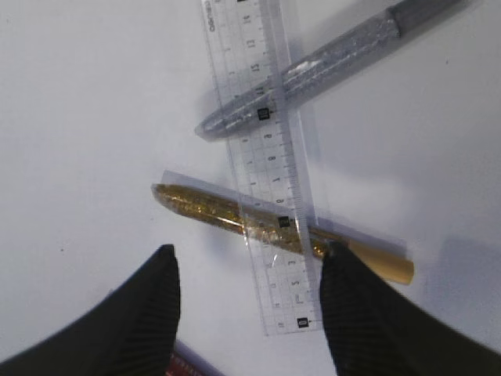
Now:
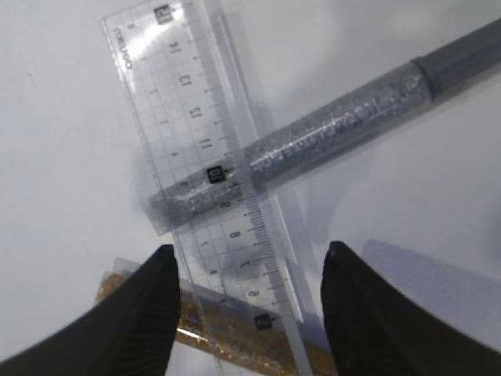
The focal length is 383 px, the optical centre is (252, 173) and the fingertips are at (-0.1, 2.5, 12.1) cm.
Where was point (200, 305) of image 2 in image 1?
[241, 207]
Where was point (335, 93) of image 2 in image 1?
[341, 30]
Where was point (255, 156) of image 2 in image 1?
[288, 77]
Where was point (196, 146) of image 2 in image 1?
[248, 69]
